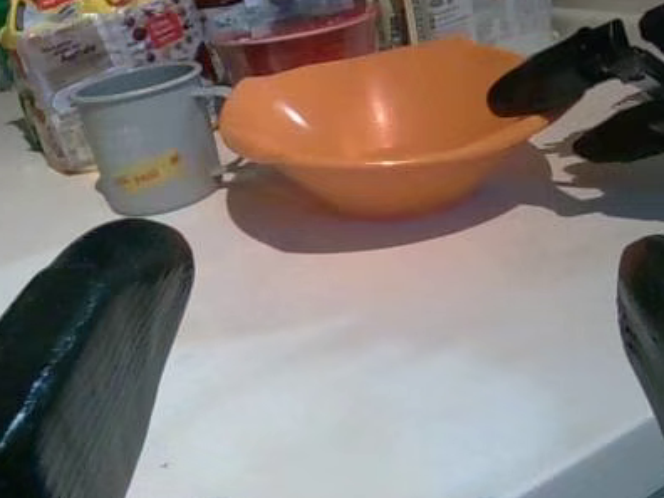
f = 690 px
**Along the viewing direction, how far away is pixel (161, 52), in centimetres?**
51.6 cm.

**Which is closer: pixel (126, 44), pixel (321, 118)?**
Pixel (321, 118).

**Looking at this photo, what's the depth of pixel (183, 143), in centimetres?**
41.0 cm.

**Distance from pixel (161, 52) to pixel (96, 455), in centimetres?**
48.6 cm.

**Quick one: depth of pixel (41, 240), in centimetres?**
42.0 cm.

**I need to know if pixel (96, 455) is closer than 17 cm to the camera.**
Yes.

